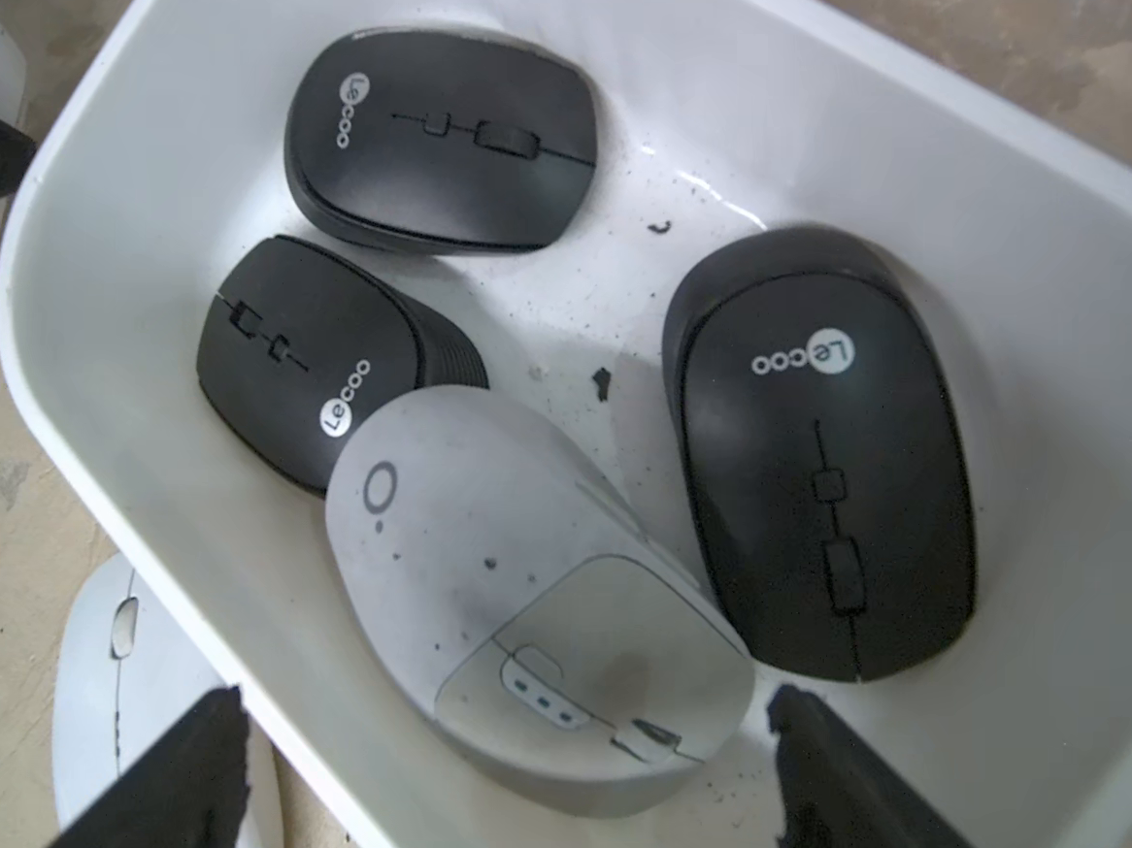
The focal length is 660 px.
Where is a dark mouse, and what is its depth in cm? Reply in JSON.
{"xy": [316, 345], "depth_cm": 17.9}
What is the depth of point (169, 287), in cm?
20.8
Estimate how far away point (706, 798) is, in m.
0.167
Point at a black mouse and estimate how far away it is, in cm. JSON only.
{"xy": [801, 365], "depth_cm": 14.6}
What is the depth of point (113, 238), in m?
0.188
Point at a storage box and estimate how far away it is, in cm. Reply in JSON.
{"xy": [1098, 321], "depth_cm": 12.0}
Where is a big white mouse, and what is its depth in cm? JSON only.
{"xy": [549, 636], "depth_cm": 13.1}
